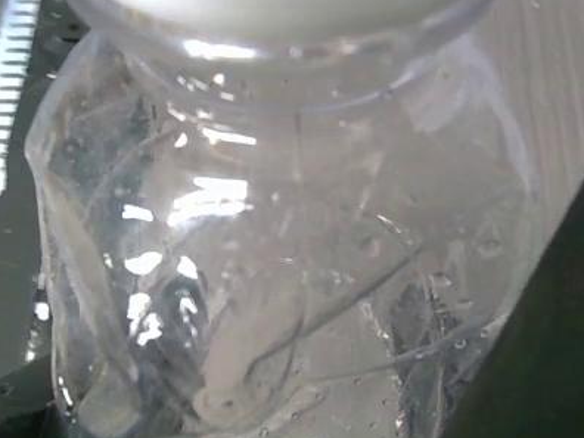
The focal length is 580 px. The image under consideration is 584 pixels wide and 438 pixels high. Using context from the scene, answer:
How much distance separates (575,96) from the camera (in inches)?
16.17

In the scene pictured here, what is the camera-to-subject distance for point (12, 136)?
42.5 centimetres

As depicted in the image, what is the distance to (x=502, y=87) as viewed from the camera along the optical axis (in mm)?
416

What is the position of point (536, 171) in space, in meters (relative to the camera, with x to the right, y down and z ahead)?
(0.170, -0.033, 0.396)

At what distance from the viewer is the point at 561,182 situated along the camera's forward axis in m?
0.393

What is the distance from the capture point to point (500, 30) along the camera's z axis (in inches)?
16.90

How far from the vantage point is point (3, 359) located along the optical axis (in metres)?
0.379

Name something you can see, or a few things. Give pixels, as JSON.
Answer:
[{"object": "bottle", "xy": [275, 310]}]

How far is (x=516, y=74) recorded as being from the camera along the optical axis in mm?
418

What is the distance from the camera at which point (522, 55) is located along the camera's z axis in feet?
1.387
